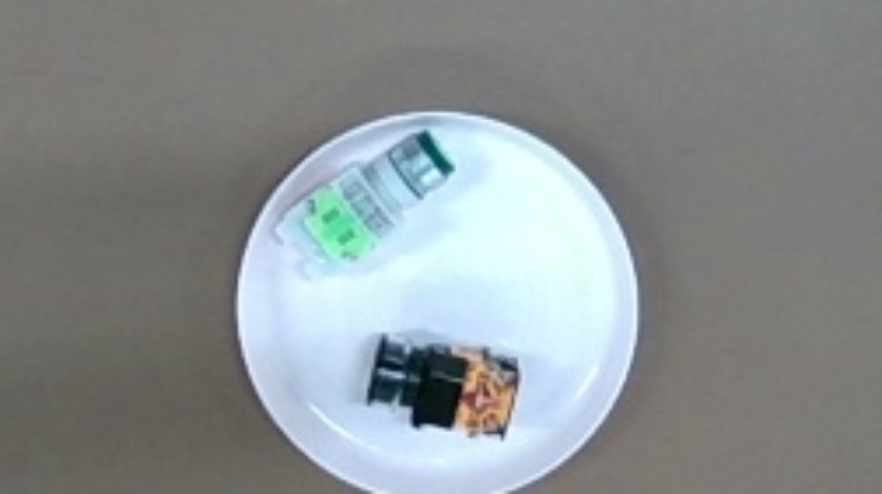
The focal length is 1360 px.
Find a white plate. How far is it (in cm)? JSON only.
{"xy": [516, 268], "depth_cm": 63.6}
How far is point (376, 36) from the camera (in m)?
0.62
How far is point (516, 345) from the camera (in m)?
0.64
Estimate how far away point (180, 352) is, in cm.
64.8
